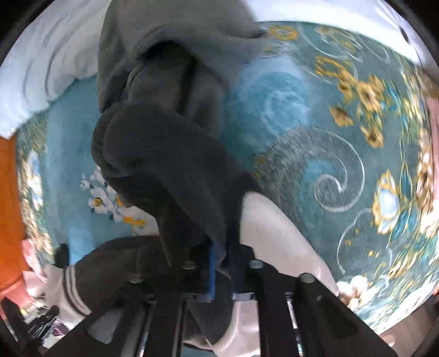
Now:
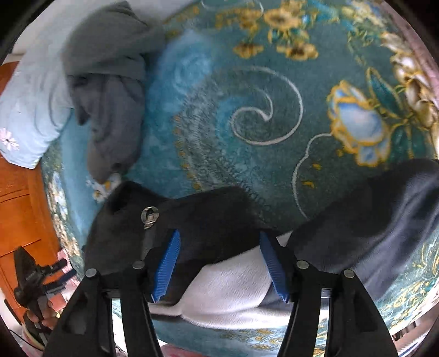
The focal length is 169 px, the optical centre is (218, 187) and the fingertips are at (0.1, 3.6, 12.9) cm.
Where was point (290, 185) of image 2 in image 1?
[337, 242]
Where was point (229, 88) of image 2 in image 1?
[319, 150]
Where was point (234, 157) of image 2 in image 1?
[307, 216]
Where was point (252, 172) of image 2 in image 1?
[316, 230]
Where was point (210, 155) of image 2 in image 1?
[287, 209]
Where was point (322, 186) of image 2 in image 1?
[354, 244]
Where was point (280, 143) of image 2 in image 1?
[342, 212]
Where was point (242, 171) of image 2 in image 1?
[309, 228]
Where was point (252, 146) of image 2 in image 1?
[323, 210]
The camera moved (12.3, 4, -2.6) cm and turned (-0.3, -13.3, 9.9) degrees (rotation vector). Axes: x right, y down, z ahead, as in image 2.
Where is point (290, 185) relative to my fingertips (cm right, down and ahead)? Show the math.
In image 1: (337, 242)
Lens distortion: too large to triangulate
Depth: about 15.0 cm
Right of the camera: about 6.8 cm
Down from the camera: about -0.2 cm
Offset = (right, down, depth) - fingertips = (6.8, -0.2, 15.0) - (0.1, 3.6, 12.9) = (6.7, -3.8, 2.1) cm
Would closing now pinch that exact spot? no
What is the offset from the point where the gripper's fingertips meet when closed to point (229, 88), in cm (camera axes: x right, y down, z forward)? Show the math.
In image 1: (319, 150)
Lens distortion: too large to triangulate
Depth: about 15.2 cm
Right of the camera: about 1.1 cm
Down from the camera: about -10.2 cm
Offset = (right, down, depth) - fingertips = (1.1, -10.2, 15.2) - (0.1, 3.6, 12.9) = (1.0, -13.8, 2.3) cm
Would closing now pinch that exact spot? no
